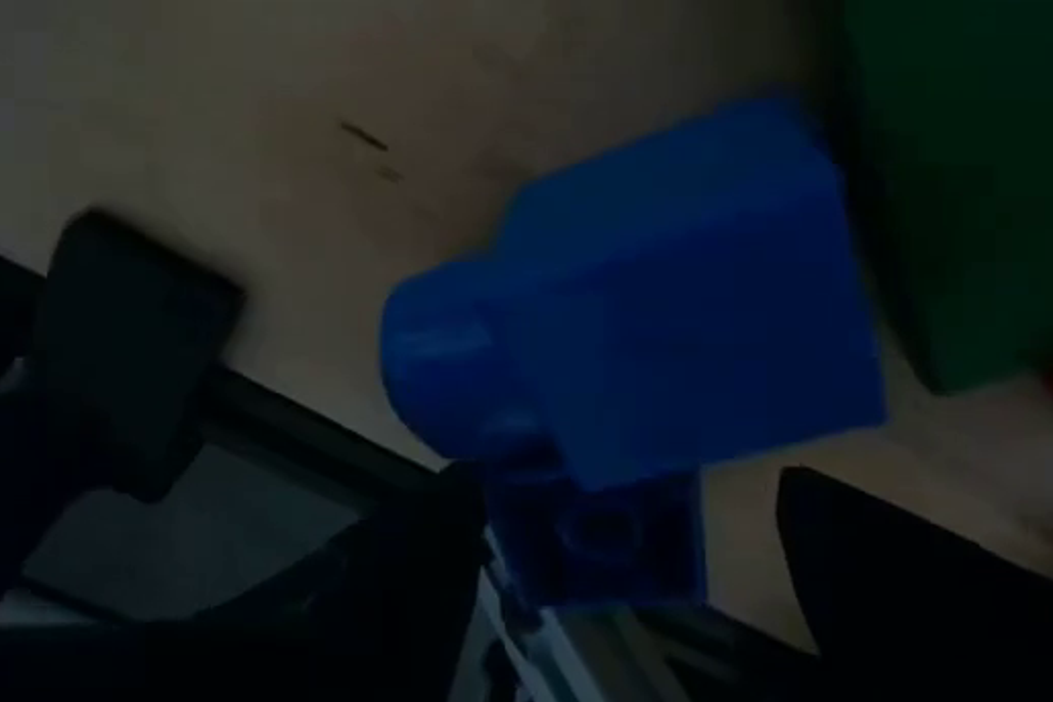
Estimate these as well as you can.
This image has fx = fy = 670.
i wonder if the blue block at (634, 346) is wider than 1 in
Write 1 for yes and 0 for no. 1
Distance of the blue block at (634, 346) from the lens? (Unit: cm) 7.0
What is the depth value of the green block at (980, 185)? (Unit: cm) 7.3
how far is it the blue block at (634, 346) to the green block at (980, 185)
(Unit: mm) 43
